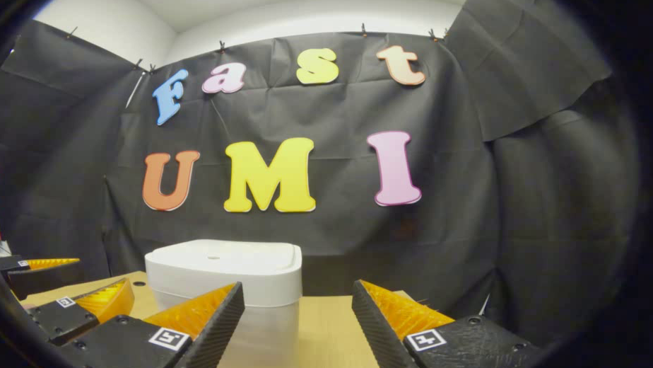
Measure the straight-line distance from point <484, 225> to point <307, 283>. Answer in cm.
About 71.7 cm
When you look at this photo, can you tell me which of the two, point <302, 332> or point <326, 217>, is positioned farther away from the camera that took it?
Point <326, 217>
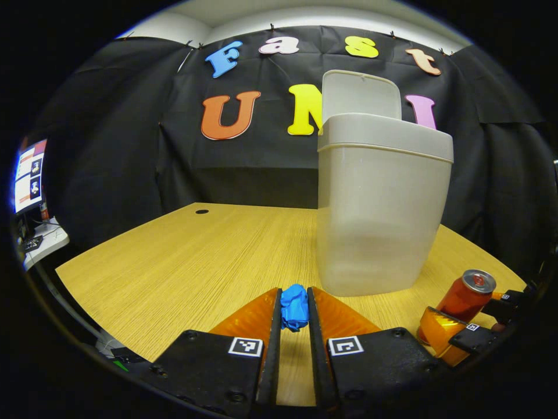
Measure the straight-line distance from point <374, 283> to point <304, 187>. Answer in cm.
About 53.2 cm
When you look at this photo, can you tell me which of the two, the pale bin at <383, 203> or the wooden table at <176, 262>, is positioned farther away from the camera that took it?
The wooden table
